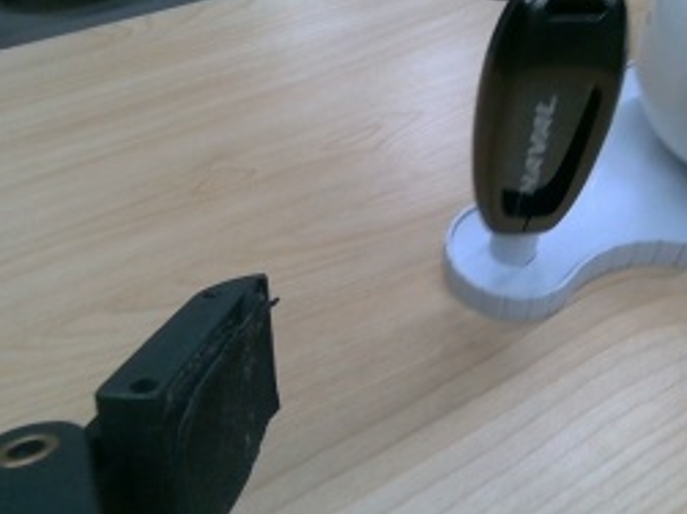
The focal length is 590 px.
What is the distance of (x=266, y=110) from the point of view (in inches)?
13.43

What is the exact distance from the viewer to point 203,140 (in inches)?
12.89

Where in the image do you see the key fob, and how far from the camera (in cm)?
(546, 105), 16.2 cm

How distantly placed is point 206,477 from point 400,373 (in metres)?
0.157

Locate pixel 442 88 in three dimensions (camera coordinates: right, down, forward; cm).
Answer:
(5.9, -9.9, 34.7)

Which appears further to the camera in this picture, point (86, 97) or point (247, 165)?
point (86, 97)

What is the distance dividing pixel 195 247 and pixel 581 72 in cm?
18.5

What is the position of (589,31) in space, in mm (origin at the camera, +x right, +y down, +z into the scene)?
(63, -58, 147)

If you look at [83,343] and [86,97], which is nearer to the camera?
[83,343]

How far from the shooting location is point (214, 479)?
0.077 meters

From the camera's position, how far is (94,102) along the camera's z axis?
35.7 cm

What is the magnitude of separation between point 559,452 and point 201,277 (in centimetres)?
16.3

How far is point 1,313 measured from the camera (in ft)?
0.857

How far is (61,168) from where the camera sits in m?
0.320

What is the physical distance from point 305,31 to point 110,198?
175mm

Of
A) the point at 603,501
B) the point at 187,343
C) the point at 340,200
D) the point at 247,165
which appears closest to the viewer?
the point at 187,343

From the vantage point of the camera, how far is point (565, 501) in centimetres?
18.8

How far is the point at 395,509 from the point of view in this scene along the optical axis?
193mm
